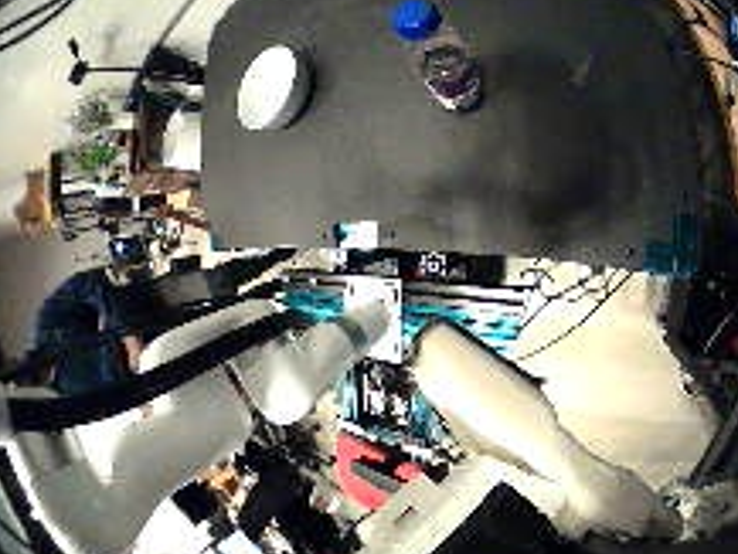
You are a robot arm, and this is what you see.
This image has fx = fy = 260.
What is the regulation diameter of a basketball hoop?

A regulation basketball hoop has an inside diameter of 18 inches, or about 46 centimetres.

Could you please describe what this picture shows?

The picture shows a dark grey table holding a white round dish, a blue object and a clear container, with pale robot arms below it and a person seated in a cluttered room to the left.

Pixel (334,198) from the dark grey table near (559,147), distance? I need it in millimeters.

387 mm

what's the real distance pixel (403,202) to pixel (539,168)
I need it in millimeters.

215 mm

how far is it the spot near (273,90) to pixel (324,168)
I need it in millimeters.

262 mm

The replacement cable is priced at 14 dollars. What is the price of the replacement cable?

14 dollars

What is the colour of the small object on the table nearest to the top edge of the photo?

Bright blue

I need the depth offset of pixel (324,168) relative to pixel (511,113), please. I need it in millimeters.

186 mm

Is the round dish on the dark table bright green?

No, the round dish on the table is white.

